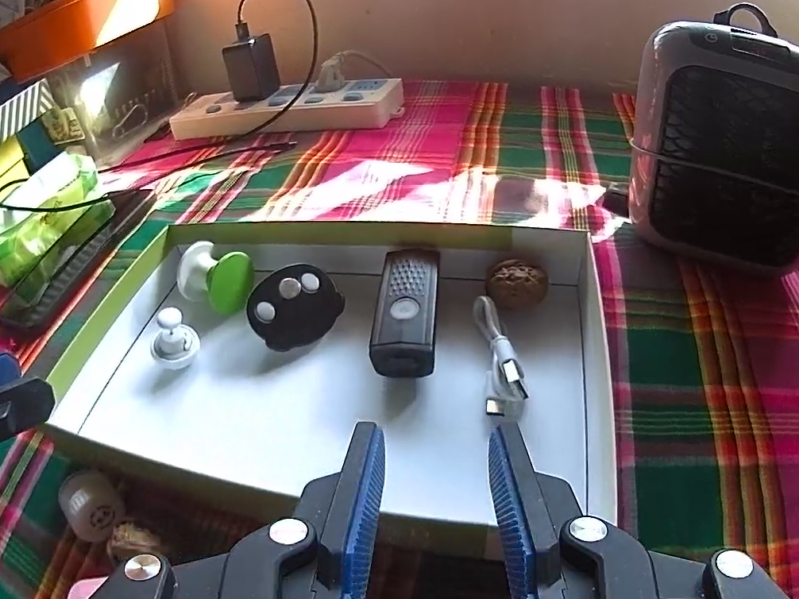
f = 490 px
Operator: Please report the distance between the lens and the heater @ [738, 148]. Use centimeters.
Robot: Around 19.8 centimeters.
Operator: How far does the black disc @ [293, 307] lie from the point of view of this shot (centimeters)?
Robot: The black disc @ [293, 307] sits about 22.5 centimeters away.
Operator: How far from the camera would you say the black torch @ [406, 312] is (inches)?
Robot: 8.3 inches, roughly.
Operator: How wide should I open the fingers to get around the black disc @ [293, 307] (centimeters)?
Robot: I'd estimate 4.5 centimeters.
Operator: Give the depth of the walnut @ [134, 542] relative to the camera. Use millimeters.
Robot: Somewhere near 136 millimeters.
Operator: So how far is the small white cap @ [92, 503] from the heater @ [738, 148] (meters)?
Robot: About 0.329 meters apart.
